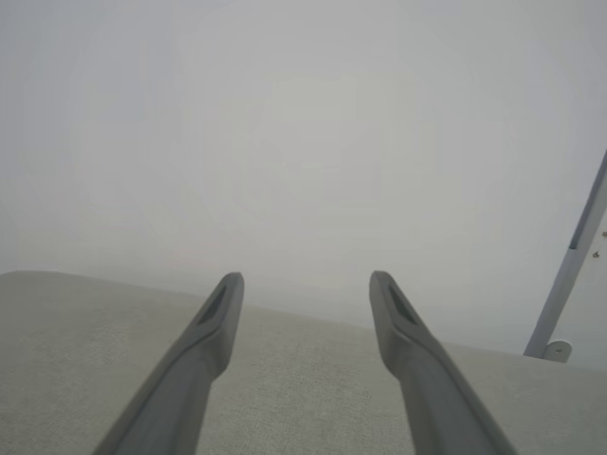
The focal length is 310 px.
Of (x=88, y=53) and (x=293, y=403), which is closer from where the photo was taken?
(x=293, y=403)

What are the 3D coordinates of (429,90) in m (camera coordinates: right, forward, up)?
(0.179, 0.441, 0.194)

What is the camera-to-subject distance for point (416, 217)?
0.503 metres

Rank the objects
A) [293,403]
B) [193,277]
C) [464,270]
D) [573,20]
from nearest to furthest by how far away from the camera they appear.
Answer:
[293,403]
[573,20]
[464,270]
[193,277]

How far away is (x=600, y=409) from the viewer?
317 mm

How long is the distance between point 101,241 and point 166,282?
0.574 feet

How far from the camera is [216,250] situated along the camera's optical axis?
2.006 ft

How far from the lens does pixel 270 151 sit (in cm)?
51.8

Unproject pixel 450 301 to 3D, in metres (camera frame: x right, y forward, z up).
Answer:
(0.252, 0.537, -0.127)

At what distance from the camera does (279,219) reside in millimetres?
559

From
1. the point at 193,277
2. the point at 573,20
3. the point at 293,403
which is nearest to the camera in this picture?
the point at 293,403

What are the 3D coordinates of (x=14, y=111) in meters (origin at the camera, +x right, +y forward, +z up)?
(-0.597, 0.615, 0.240)

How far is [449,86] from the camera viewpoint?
43.4 centimetres

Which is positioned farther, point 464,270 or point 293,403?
point 464,270

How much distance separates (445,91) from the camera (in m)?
0.437

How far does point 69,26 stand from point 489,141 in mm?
719

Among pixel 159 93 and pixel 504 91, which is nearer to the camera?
pixel 504 91

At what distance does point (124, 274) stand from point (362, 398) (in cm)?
59.4

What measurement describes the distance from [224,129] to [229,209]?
14.1 centimetres

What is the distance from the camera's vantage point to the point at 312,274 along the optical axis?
58.1 centimetres

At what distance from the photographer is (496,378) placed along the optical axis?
35.1 cm

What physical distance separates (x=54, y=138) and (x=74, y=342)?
46.8 cm

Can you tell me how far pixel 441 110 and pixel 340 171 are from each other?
16.8cm
